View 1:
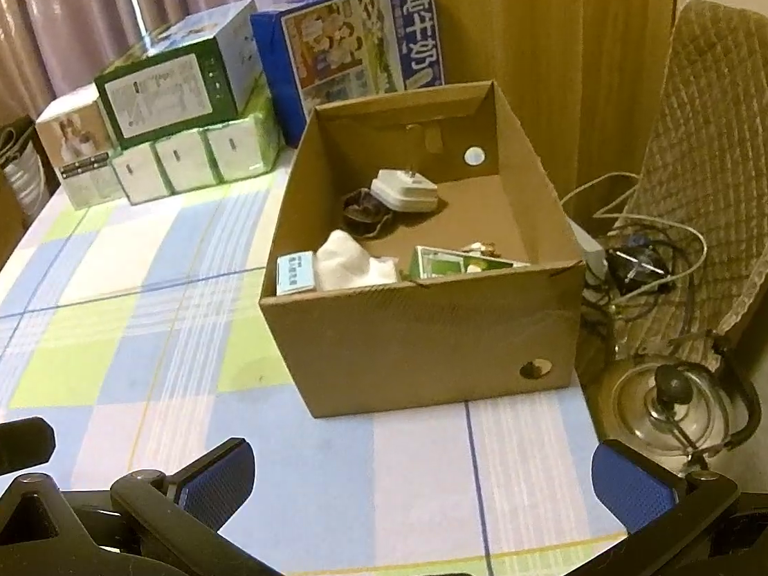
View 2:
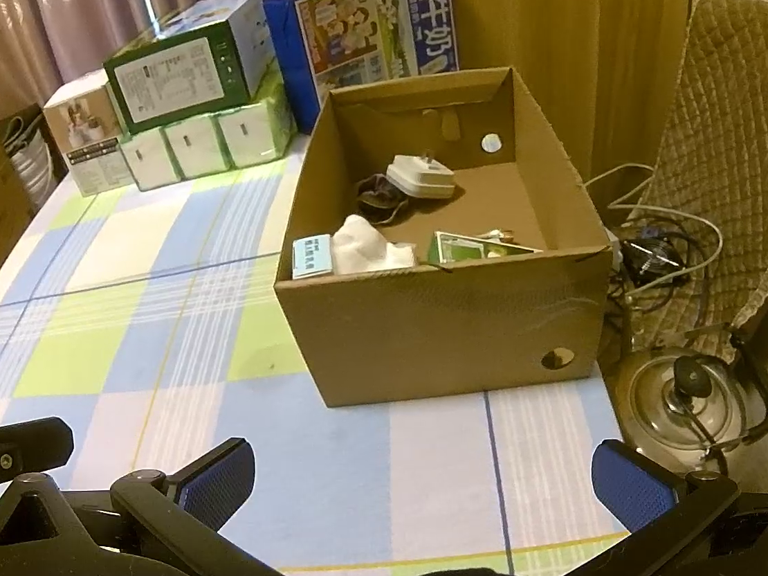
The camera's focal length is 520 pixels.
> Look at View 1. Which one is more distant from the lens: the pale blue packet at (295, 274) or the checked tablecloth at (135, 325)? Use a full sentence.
Depth comparison of the pale blue packet at (295, 274) and the checked tablecloth at (135, 325): the farther is the checked tablecloth.
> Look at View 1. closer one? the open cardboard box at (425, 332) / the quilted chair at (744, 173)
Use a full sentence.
Out of the open cardboard box at (425, 332) and the quilted chair at (744, 173), closest to the camera is the open cardboard box.
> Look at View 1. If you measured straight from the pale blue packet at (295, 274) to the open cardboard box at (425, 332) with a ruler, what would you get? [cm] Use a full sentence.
The Euclidean distance from the pale blue packet at (295, 274) to the open cardboard box at (425, 332) measures 9.6 centimetres.
